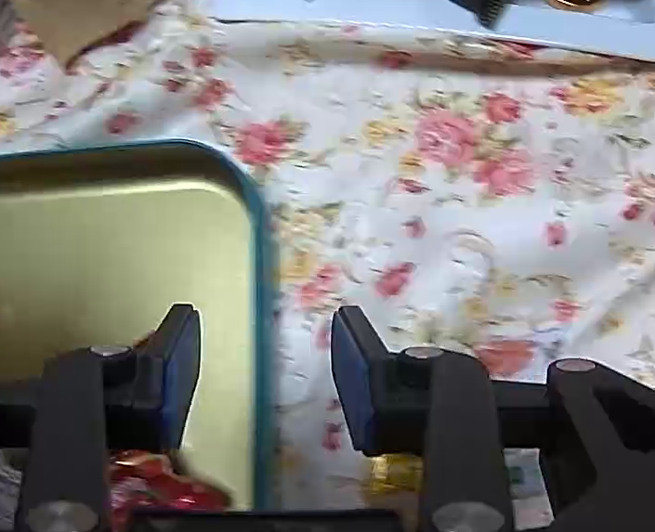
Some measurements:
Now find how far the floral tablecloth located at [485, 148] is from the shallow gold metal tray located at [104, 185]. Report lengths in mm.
~173 millimeters.
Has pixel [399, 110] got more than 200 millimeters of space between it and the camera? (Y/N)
Y.
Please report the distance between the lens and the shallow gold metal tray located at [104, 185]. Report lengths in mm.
~308 millimeters.
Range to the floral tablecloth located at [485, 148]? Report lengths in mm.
~289 millimeters.
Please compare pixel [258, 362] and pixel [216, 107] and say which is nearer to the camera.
Pixel [258, 362].
